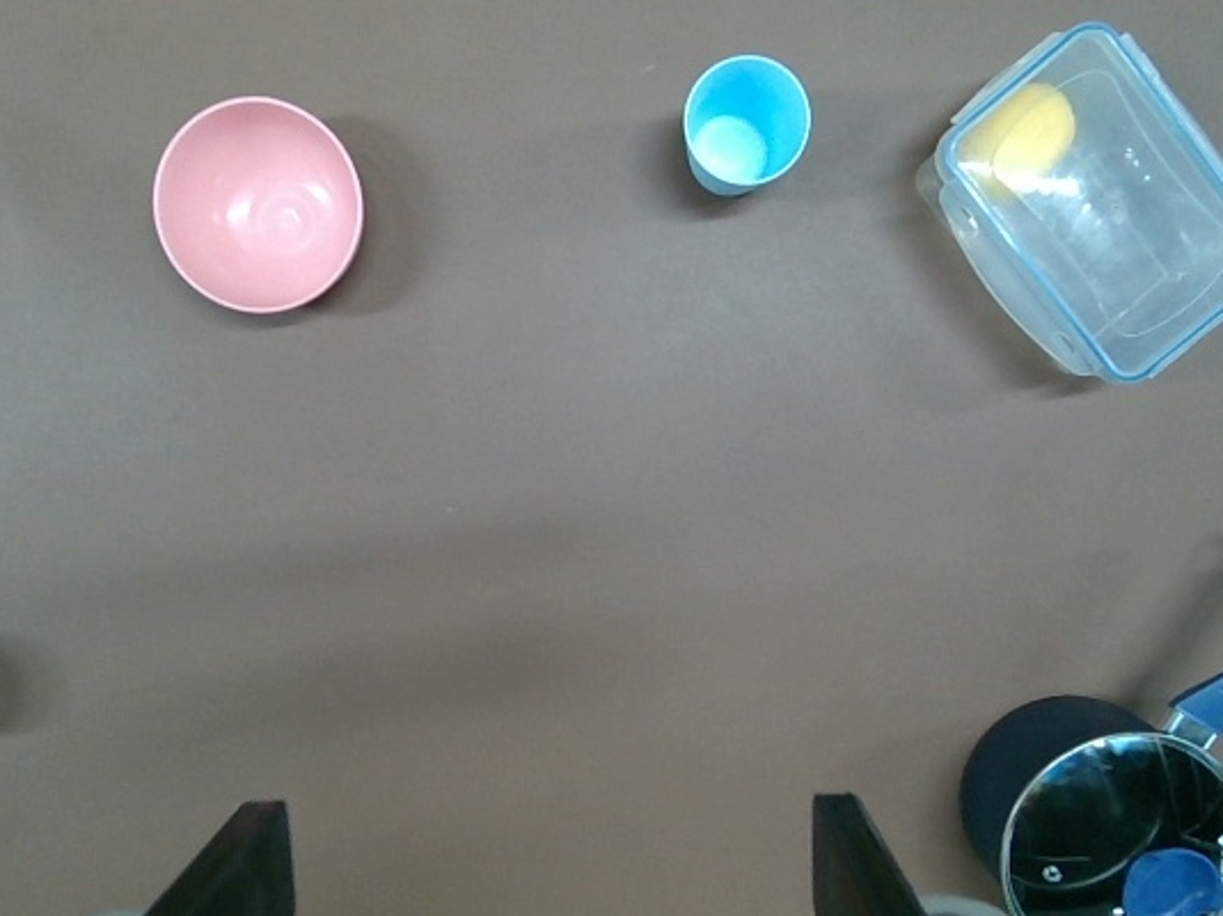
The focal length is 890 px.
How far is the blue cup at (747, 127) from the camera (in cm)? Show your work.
Physical size ~ 8.5 cm
Edges: (730, 58), (762, 187)
Size in the image = sqrt((762 - 730)**2 + (187 - 58)**2) = 133 px
Depth = focal length * physical size / size in the image = 890 * 8.5 / 133 = 56.9 cm
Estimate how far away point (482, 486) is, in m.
0.636
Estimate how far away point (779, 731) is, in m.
0.657
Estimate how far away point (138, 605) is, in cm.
64.6
